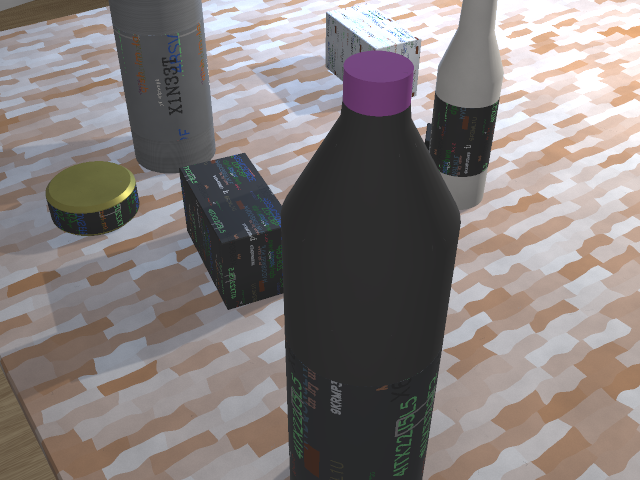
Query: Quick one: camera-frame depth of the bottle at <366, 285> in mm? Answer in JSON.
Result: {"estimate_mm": 348}
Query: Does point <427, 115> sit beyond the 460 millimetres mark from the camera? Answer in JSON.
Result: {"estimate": true}
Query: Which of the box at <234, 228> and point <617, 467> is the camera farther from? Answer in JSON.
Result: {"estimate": "box at <234, 228>"}
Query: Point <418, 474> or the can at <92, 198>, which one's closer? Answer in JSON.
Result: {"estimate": "point <418, 474>"}
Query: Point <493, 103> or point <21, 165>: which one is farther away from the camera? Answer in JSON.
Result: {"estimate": "point <21, 165>"}
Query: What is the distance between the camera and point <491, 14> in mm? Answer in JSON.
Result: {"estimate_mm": 658}
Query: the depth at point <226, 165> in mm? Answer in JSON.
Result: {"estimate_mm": 696}
